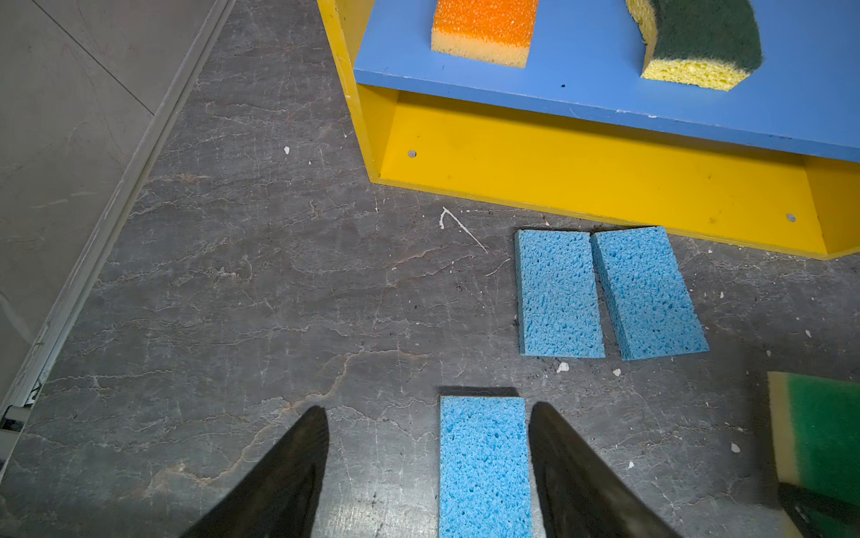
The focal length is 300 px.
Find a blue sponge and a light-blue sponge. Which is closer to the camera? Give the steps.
Blue sponge: pixel (485, 492), depth: about 24.7 cm
Light-blue sponge: pixel (556, 288), depth: about 30.0 cm
Depths: 24.7 < 30.0
Closer to the camera: blue sponge
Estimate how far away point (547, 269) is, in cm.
30.6
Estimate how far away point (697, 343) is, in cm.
28.3
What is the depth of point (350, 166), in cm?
35.8
